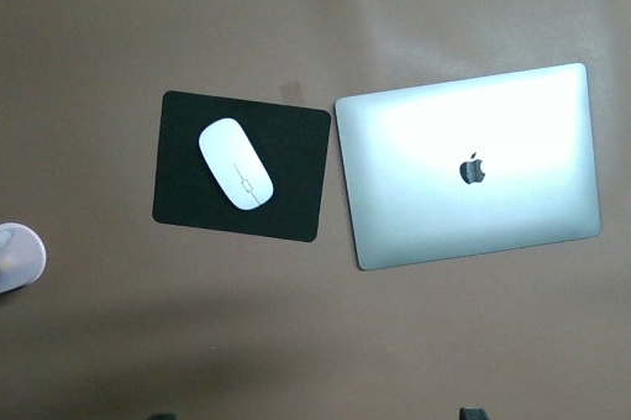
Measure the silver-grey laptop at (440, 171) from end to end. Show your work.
Actual size ~ 30.0 cm
Edges: (347, 185), (592, 149)
Size in the image = sqrt((592 - 347)**2 + (185 - 149)**2) = 248 px
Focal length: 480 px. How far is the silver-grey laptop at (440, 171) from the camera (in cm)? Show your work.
Depth = focal length * actual size / size in the image = 480 * 30.0 / 248 = 58.1 cm
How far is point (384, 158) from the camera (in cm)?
58.1
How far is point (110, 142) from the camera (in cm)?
58.5
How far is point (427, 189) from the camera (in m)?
0.585
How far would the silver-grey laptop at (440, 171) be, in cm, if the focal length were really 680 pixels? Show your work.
Depth = focal length * actual size / size in the image = 680 * 30.0 / 248 = 82.3 cm
